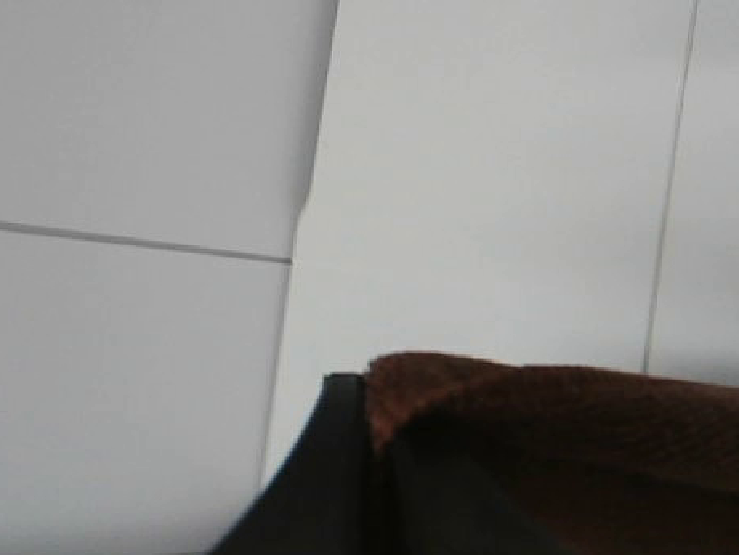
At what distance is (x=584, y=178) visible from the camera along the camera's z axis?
2.318 feet

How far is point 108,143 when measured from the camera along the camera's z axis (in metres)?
0.92

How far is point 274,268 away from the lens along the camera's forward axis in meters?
1.06

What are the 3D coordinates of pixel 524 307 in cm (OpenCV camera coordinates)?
(14.7, 2.8, 75.3)

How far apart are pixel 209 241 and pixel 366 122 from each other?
0.824ft

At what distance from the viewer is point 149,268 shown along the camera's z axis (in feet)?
3.18

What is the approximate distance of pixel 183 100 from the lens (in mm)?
956

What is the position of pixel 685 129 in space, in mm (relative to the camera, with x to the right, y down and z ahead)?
(251, -118, 627)

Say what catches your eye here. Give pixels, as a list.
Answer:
- towel (656, 467)

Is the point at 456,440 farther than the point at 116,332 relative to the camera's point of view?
No

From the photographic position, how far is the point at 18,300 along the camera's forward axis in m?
0.89

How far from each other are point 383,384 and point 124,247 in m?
0.89

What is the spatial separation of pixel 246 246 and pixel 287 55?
25.7 centimetres

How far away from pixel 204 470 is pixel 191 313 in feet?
0.68

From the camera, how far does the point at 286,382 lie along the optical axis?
3.607ft

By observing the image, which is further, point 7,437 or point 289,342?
point 289,342

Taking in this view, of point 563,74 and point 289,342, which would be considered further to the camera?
point 289,342

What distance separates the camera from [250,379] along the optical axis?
3.500 feet
